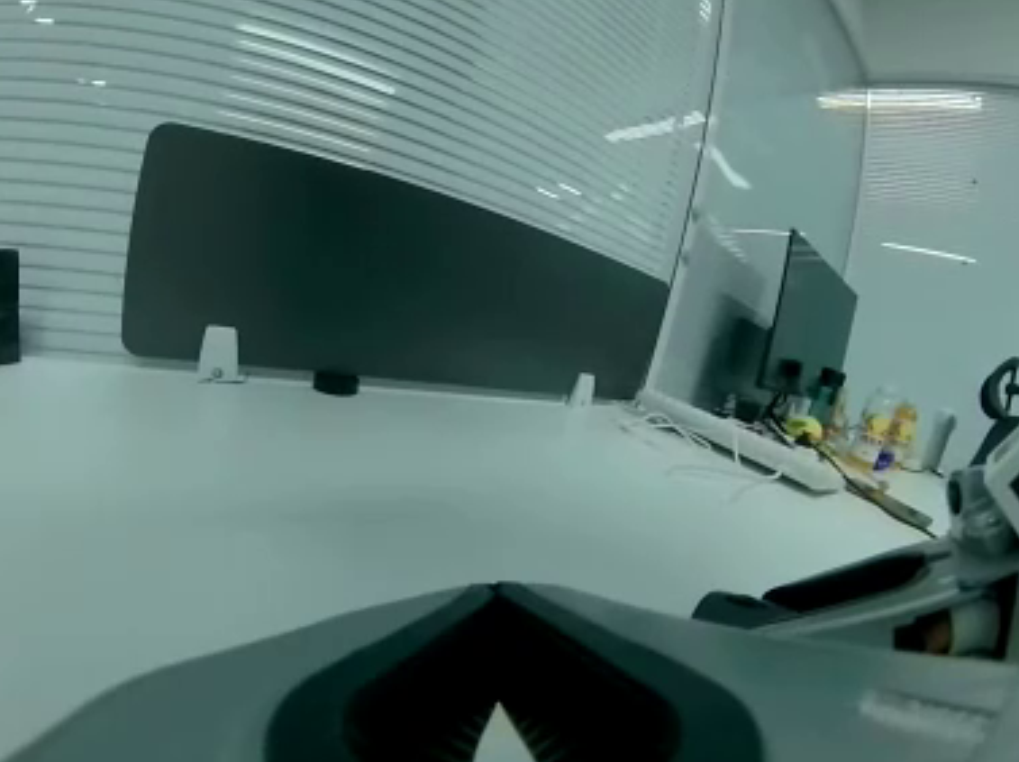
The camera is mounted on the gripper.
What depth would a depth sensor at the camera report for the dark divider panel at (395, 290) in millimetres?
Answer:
465 millimetres.
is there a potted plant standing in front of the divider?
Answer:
No, there's no potted plant there.
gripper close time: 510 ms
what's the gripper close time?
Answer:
510 ms
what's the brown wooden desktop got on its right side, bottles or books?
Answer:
Bottles, but the desktop is white.
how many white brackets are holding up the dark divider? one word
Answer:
Two
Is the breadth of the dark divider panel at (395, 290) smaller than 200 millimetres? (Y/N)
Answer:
N.
